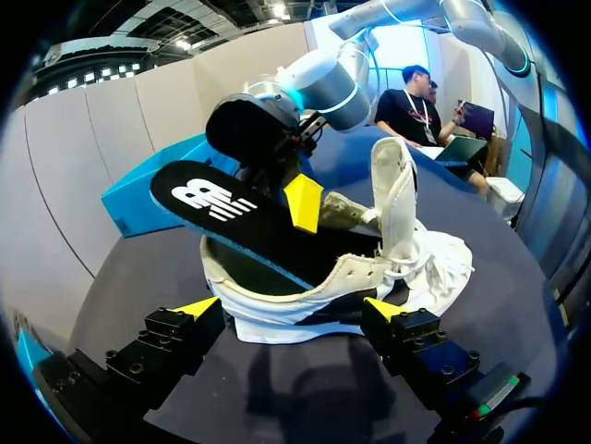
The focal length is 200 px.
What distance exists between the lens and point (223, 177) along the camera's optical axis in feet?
0.410

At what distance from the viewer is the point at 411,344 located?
53 millimetres

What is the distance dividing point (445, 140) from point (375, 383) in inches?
64.38

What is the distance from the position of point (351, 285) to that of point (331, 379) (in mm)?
107

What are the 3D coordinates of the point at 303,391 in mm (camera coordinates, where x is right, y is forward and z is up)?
(9, 134, -154)

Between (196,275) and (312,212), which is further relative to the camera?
(196,275)

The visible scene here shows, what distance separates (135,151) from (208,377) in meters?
2.329

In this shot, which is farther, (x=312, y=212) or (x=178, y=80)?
(x=178, y=80)

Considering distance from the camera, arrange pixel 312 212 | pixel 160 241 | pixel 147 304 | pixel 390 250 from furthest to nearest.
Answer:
pixel 160 241, pixel 147 304, pixel 312 212, pixel 390 250

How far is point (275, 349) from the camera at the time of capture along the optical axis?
174 millimetres

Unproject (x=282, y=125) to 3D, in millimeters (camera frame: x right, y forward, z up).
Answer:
(-12, 177, 101)

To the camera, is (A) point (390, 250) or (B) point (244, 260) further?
(B) point (244, 260)

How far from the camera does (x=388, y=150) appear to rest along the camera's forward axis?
11.9cm

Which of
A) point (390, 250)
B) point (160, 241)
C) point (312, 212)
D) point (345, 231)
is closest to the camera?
point (390, 250)

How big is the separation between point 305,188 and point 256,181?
78mm

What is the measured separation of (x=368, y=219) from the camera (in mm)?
154

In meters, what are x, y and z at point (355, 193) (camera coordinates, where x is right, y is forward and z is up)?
(0.126, 0.379, 0.067)

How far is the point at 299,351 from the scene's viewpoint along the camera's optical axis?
168 millimetres

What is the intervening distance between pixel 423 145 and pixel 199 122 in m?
2.486

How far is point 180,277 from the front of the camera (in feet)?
0.880

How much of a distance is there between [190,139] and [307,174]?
0.642 meters

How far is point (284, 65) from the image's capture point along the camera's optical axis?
161.1 cm

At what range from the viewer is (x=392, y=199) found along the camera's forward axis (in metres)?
0.106
